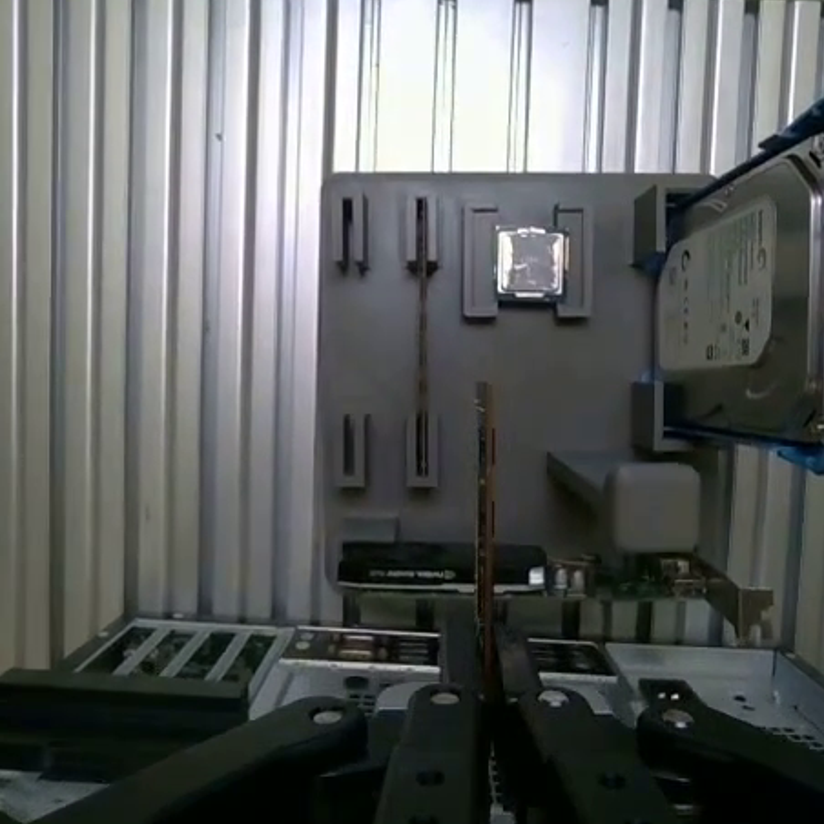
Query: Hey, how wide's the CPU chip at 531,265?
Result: Approx. 0.035 m.
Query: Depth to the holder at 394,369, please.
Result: Approx. 0.367 m.
